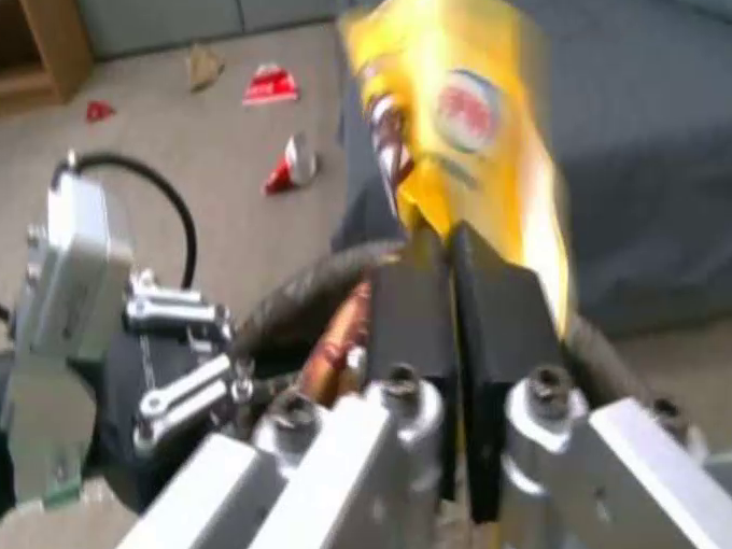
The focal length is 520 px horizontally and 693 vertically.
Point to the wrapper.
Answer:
[466, 112]

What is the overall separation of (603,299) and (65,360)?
0.63m

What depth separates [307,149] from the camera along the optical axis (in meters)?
1.25

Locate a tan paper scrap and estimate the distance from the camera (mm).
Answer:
(201,66), 1745 mm

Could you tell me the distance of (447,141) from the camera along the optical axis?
0.14m

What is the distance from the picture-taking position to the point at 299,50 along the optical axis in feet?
6.01

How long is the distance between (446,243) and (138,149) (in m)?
1.53

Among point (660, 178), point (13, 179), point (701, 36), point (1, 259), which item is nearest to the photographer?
point (660, 178)

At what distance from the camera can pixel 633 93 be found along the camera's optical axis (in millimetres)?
660

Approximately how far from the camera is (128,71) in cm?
190.3

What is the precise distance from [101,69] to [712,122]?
196.3 centimetres

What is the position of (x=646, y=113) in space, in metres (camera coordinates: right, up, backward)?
(0.348, 0.149, -0.627)

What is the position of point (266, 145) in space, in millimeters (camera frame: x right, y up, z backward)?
(-260, 255, -1408)

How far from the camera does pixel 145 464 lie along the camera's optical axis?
0.795ft

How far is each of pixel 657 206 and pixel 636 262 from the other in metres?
0.06

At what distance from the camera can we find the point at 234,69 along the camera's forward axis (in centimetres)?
178.6

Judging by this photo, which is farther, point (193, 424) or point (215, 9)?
point (215, 9)

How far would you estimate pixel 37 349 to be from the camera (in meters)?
0.23

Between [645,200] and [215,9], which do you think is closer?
[645,200]
